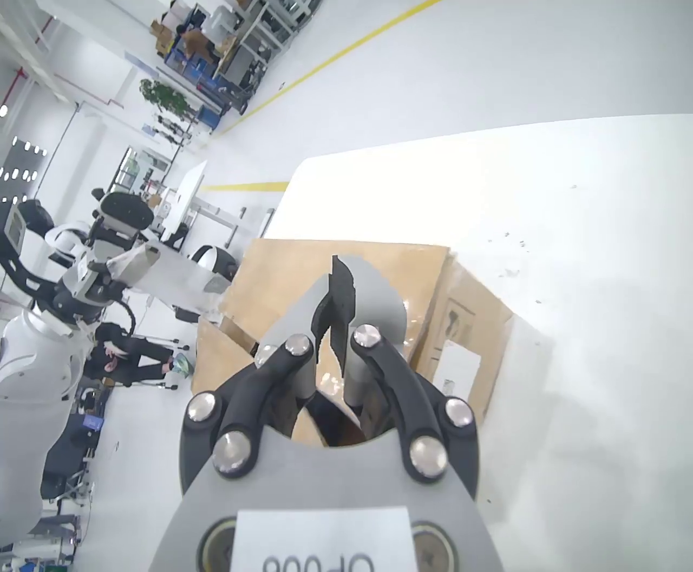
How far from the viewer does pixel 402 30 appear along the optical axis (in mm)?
1818

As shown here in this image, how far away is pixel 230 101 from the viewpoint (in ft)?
13.950

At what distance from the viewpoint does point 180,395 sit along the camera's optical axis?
215.9 cm

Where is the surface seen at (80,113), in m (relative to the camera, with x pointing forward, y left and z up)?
(4.647, 5.119, 3.207)

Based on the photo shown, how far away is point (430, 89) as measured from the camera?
4.571 ft

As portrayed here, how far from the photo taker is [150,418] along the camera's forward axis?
2446mm

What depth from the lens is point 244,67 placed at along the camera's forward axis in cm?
408.5

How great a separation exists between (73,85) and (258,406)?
7571mm

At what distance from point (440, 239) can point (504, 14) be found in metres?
1.708

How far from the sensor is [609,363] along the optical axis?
7.60 inches

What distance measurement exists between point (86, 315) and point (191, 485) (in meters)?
0.363

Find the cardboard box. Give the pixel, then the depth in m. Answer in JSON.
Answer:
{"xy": [272, 271], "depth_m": 0.304}

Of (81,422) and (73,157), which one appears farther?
(73,157)

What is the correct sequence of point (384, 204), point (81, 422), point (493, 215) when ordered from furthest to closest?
point (81, 422), point (384, 204), point (493, 215)

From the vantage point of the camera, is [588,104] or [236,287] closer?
[236,287]

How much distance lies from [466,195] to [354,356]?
1.109ft

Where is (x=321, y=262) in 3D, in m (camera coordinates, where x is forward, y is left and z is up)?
(0.245, 0.017, 0.012)

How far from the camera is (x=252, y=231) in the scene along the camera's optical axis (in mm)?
2392
